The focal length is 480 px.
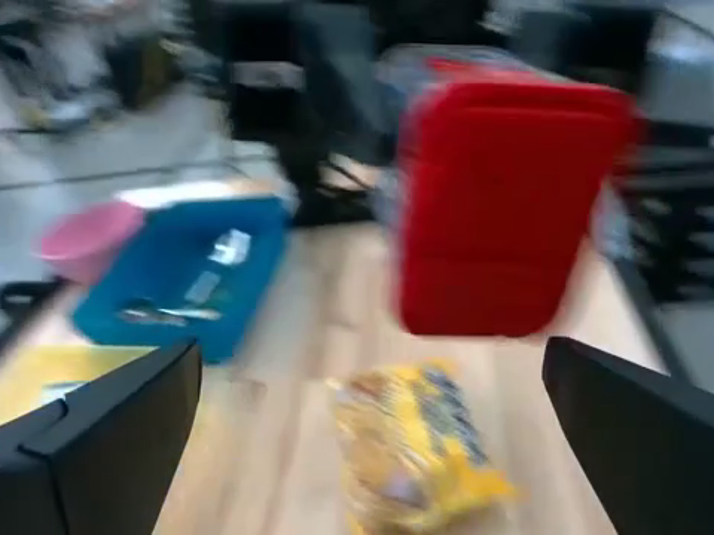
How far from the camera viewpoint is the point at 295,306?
0.568 m

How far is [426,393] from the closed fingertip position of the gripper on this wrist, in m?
0.304

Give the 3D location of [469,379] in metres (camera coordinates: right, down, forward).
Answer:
(0.103, 0.104, 0.451)

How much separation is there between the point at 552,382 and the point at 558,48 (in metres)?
0.144

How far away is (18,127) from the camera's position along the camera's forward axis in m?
4.070

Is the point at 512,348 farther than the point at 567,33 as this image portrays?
Yes

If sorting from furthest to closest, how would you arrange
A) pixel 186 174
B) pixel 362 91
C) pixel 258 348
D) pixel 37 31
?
pixel 37 31, pixel 186 174, pixel 258 348, pixel 362 91

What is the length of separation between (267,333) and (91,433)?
0.482 metres

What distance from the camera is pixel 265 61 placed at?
0.210m

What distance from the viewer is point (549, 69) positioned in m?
0.192

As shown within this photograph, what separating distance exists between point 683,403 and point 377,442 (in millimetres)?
316

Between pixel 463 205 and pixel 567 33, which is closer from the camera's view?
pixel 463 205

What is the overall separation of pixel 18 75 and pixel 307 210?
14.482 feet

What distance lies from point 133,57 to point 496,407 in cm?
471.6

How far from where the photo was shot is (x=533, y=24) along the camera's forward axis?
192 mm

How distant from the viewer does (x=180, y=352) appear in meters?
0.094

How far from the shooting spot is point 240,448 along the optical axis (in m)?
0.423

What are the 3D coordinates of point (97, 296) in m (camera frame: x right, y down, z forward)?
(-0.308, 0.034, 0.553)

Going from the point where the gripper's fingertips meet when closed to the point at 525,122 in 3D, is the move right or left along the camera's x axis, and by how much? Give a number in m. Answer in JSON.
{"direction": "right", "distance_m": 0.029}

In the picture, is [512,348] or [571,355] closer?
[571,355]

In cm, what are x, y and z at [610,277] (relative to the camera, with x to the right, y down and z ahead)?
(27.4, 1.1, 53.3)

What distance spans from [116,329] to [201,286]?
0.487 ft

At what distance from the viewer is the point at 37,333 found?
1.945 feet

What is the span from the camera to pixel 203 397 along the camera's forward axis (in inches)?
18.75

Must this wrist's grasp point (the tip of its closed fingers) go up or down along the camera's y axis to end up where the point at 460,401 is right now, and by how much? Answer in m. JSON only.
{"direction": "down", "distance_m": 0.087}

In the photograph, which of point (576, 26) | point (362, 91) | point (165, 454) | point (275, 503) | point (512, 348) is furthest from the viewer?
point (512, 348)

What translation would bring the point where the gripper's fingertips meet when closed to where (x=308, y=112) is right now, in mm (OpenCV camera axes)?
(-26, -89, 103)
